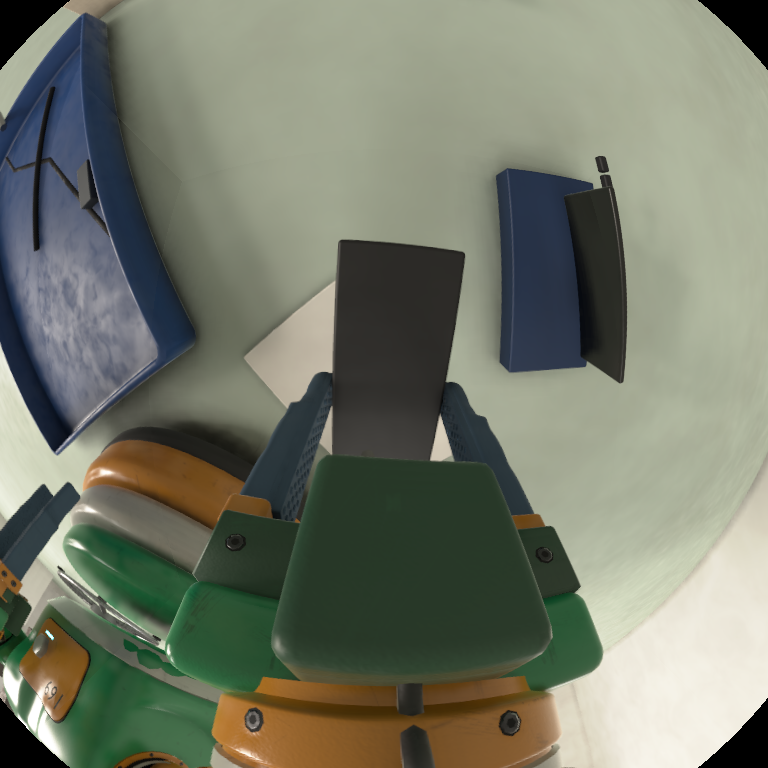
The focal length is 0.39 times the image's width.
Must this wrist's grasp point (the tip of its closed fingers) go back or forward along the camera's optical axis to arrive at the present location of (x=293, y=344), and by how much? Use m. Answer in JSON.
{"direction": "forward", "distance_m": 0.100}

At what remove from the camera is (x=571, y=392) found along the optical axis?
294 millimetres

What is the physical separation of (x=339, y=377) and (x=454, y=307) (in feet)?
0.222

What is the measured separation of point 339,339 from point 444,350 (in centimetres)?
5.2

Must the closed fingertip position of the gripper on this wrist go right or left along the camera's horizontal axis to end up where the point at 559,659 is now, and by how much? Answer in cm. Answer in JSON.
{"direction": "right", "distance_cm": 2.8}

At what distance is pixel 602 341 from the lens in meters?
0.173

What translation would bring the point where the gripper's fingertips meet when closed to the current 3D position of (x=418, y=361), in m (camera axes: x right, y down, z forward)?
(0.015, -0.015, -0.019)

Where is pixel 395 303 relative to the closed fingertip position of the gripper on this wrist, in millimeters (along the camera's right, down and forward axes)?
(3, -42, -31)

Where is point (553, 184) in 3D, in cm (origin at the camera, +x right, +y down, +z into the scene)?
(14.2, -16.7, 18.3)

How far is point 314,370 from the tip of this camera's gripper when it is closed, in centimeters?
13.1

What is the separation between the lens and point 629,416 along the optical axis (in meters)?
0.309

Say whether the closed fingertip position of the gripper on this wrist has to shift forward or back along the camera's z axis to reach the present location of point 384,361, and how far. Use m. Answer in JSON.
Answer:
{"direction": "back", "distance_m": 0.019}

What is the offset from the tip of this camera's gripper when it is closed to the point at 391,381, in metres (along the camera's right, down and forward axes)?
(0.002, -0.005, -0.015)

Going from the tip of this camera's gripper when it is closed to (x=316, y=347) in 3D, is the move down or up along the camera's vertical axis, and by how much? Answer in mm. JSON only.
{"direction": "up", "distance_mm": 37}

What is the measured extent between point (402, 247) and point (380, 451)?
0.369 feet

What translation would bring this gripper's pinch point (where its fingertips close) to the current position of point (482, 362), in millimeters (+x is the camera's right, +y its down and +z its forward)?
(94, -25, 112)

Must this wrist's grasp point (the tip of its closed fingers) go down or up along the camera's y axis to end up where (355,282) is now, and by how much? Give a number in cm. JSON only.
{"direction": "up", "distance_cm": 5.1}

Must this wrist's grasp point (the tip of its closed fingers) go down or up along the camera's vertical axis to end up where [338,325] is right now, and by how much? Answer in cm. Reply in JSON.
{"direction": "up", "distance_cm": 3.2}

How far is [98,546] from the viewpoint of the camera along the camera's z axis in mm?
153

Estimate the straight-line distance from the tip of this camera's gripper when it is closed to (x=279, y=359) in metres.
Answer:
0.150
